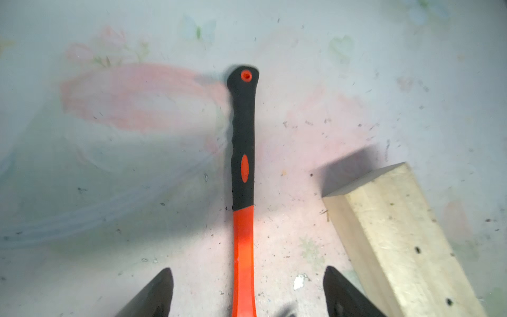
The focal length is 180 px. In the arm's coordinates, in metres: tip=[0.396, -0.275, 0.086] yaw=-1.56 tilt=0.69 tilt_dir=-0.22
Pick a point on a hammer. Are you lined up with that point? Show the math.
Hammer: pixel (243, 192)
Where the gripper would land if it went straight down: (232, 243)
Offset right in the image ~ 0.008 m
Offset up in the image ~ 0.045 m
Image right, in the arm's axes = (cos(yaw), sin(yaw)) = (cos(-1.56), sin(-1.56)) = (0.011, -1.000)
Image up, in the arm's axes = (-sin(yaw), cos(yaw)) = (1.000, 0.011)
Move = offset right * image right + offset up * image up = 0.008 * (0.011, -1.000) + 0.045 * (1.000, 0.011) = (0.045, -0.008) m
Goal = tip + move = (0.396, -0.275) + (0.045, -0.008) = (0.441, -0.283) m
Length of the move = sqrt(0.045**2 + (-0.008)**2) = 0.046 m
Lined up (within 0.02 m)? 0.046 >= 0.02, so no
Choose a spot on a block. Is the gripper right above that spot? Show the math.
Block: pixel (397, 247)
Where the gripper would land if it went straight down: (232, 243)
Offset right in the image ~ 0.146 m
Offset up in the image ~ -0.002 m
Image right, in the arm's axes = (cos(yaw), sin(yaw)) = (cos(-1.56), sin(-1.56)) = (0.011, -1.000)
Image up, in the arm's axes = (-sin(yaw), cos(yaw)) = (1.000, 0.011)
Move = offset right * image right + offset up * image up = 0.146 * (0.011, -1.000) + (-0.002) * (1.000, 0.011) = (0.000, -0.146) m
Goal = tip + move = (0.396, -0.275) + (0.000, -0.146) = (0.396, -0.421) m
Length of the move = sqrt(0.000**2 + (-0.146)**2) = 0.146 m
Lined up (within 0.02 m)? 0.146 >= 0.02, so no
